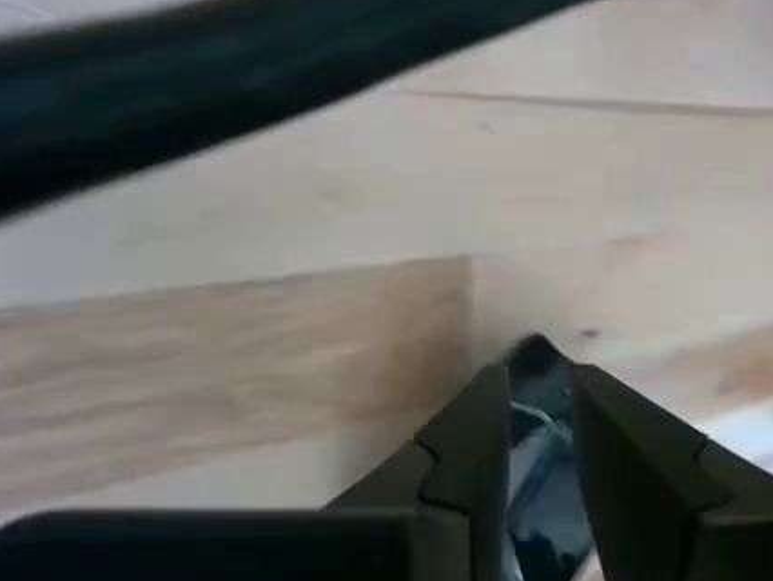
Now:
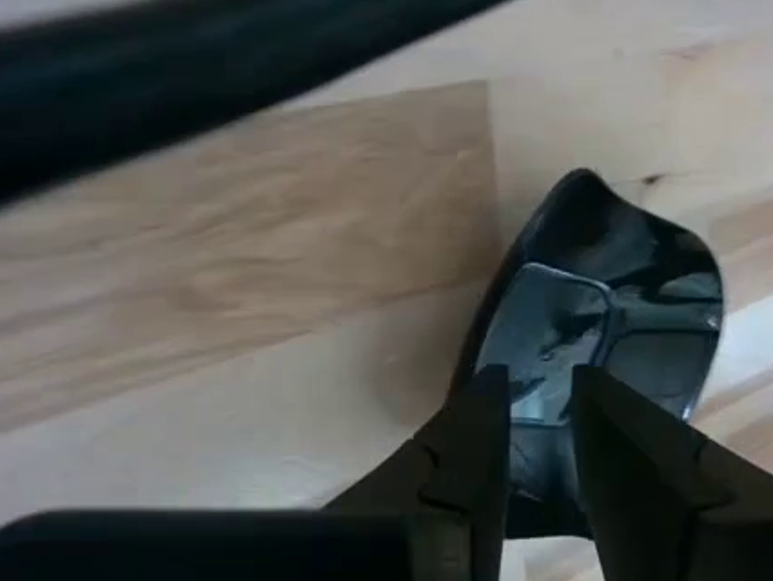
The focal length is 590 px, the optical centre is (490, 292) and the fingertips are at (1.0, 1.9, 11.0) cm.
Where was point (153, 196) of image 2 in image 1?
[210, 326]
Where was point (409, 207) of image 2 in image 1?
[401, 343]
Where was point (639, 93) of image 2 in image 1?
[589, 269]
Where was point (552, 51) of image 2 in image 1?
[523, 236]
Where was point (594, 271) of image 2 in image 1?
[539, 400]
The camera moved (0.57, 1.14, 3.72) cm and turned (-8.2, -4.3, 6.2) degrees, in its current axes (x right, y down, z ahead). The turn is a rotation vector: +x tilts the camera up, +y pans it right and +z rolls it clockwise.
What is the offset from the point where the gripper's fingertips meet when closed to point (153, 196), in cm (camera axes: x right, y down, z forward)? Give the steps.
In image 1: (210, 326)
Lens distortion: small
Corrected for the turn = (210, 326) rotated by (8.2, 4.3, -6.2) degrees = (263, 269)
Parallax in x = 263 - 153 = 110 px
Pixels from centre = 263 - 490 = -227 px
Depth = (focal length × move right - pixels from centre × move ahead) / parallax = (590 × 0.57 - (-227) × 3.72) / 110 = (336.3 - (-844.44)) / 110 = 1180.74 / 110 = 10.7 cm
Right of the camera = (x - centre x) × depth / focal length = (153 - 490) × 10.7 / 590 = -6.1 cm
Down from the camera = (y - centre y) × depth / focal length = (196 - 292) × 10.7 / 590 = -1.7 cm
Offset = (right, down, depth) - fingertips = (-6.1, -1.7, 10.7) - (1.0, 1.9, 11.0) = (-7.1, -3.6, -0.3) cm
If I closed now, would that point be between the fingertips? no
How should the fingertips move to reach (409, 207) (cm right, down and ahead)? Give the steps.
In image 1: (401, 343)
Lens distortion: small
Corrected for the turn = (401, 343) rotated by (8.2, 4.3, -6.2) degrees = (447, 265)
Parallax in y = 265 - 207 = 58 px
Pixels from centre = 265 - 292 = -27 px
Depth = (focal length × move down - pixels from centre × move ahead) / parallax = (590 × 1.14 - (-27) × 3.72) / 58 = (672.6 - (-100.44)) / 58 = 773.04 / 58 = 13.3 cm
Right of the camera = (x - centre x) × depth / focal length = (409 - 490) × 13.3 / 590 = -1.8 cm
Down from the camera = (y - centre y) × depth / focal length = (207 - 292) × 13.3 / 590 = -1.9 cm
Offset = (right, down, depth) - fingertips = (-1.8, -1.9, 13.3) - (1.0, 1.9, 11.0) = (-2.8, -3.8, 2.3) cm
If I closed now, would that point be between the fingertips? no
